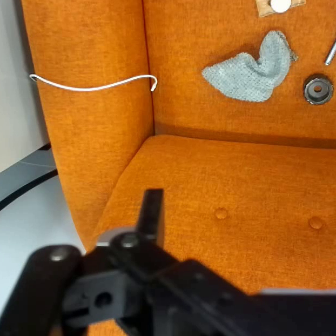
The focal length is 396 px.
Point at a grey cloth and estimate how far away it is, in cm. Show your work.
Position in the image: (251, 70)
Endpoints: (220, 92), (292, 52)
Size in the image = sqrt((292 - 220)^2 + (92 - 52)^2) = 82 px
True size: about 17.1 cm
Depth = focal length * true size / size in the image = 396 * 17.1 / 82 = 82.6 cm
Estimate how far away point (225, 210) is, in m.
0.753
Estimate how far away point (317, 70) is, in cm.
83.3
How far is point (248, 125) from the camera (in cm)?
92.8
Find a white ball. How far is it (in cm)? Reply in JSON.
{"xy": [281, 1], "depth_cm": 78.2}
